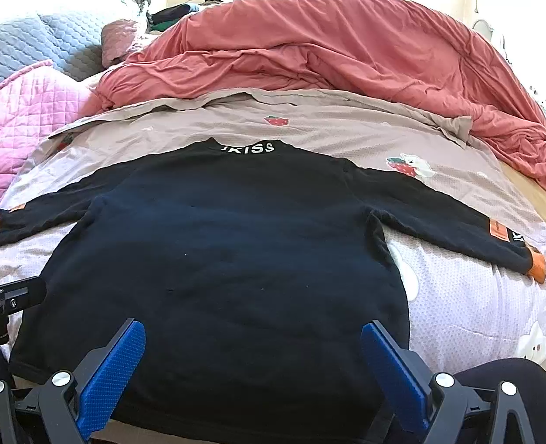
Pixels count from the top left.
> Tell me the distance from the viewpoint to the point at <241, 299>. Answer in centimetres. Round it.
24cm
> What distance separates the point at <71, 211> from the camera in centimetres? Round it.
33cm
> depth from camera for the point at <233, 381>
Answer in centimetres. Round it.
18cm
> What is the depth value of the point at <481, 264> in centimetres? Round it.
28cm
